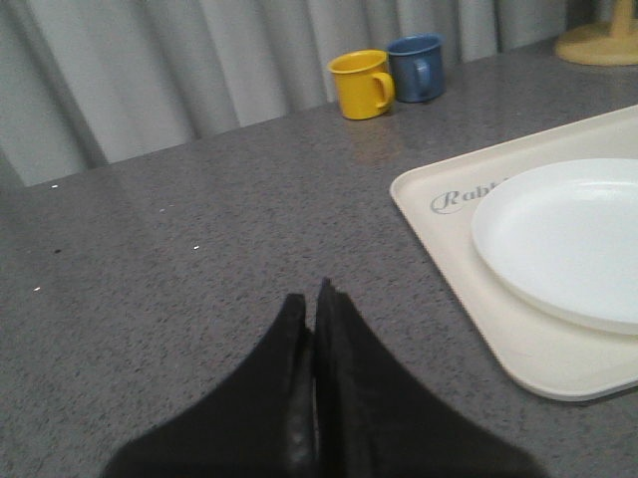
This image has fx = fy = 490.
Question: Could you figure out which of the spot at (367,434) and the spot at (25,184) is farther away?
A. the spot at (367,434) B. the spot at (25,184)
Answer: B

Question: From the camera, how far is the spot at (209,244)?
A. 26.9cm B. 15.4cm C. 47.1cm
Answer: C

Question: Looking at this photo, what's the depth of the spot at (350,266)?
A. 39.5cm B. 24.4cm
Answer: A

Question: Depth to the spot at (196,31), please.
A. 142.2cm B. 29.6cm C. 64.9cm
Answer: C

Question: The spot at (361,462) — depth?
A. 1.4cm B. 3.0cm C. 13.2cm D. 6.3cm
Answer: D

